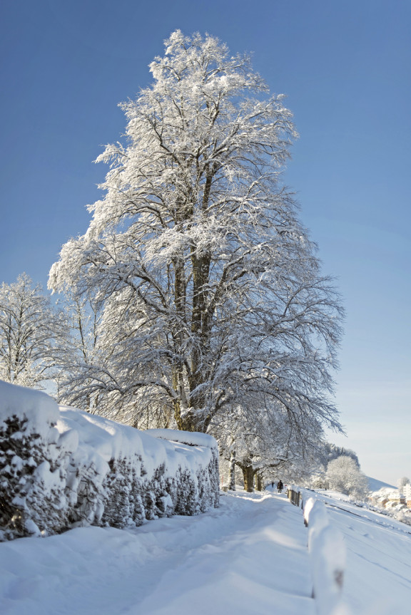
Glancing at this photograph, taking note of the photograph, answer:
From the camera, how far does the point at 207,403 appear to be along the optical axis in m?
9.87

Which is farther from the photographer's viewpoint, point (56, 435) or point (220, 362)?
point (220, 362)

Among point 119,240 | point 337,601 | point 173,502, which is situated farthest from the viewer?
point 119,240

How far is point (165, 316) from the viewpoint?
1090 centimetres

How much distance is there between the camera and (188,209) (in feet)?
40.8

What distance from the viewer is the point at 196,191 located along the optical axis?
1233 centimetres

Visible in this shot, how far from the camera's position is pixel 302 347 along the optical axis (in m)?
11.1

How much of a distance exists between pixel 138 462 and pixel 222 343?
5.59m

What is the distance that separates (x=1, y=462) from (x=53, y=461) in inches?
21.3

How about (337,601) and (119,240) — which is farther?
(119,240)

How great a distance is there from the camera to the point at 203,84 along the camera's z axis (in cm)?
1170

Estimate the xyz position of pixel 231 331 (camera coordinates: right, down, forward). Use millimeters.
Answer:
(651, 589, 10523)

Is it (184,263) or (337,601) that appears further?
(184,263)

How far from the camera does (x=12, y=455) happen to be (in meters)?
3.51

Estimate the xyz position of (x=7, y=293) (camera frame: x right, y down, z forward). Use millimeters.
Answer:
(-9564, -655, 20328)

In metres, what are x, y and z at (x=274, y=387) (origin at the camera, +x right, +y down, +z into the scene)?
(1.68, 1.95, 10.27)

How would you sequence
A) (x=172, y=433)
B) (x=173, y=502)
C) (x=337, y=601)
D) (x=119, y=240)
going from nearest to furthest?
(x=337, y=601)
(x=173, y=502)
(x=172, y=433)
(x=119, y=240)

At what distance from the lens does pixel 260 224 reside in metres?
11.0

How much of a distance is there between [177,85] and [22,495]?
1182cm

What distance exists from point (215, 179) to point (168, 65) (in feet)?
12.0

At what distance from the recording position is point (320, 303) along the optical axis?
10930 mm

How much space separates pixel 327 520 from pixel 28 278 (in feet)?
69.7

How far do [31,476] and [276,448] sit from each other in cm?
2371
